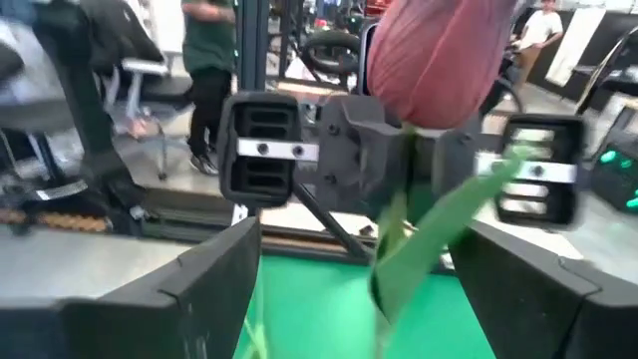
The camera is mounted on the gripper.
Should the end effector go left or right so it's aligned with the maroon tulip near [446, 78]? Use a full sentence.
For alignment with the maroon tulip near [446, 78], the direction of travel is right.
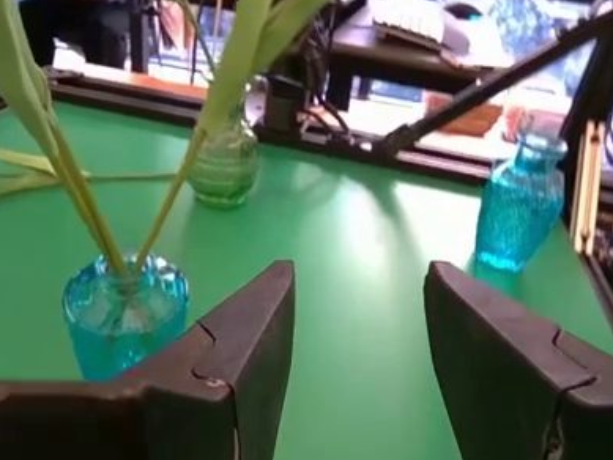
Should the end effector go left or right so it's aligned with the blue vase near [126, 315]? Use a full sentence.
For alignment with the blue vase near [126, 315], the direction of travel is left.
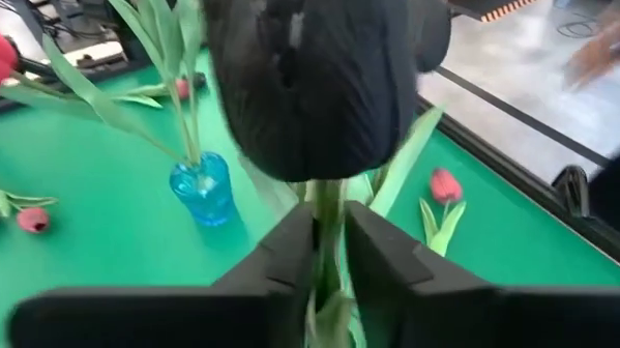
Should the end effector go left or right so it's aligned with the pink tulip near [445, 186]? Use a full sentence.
For alignment with the pink tulip near [445, 186], the direction of travel is right.
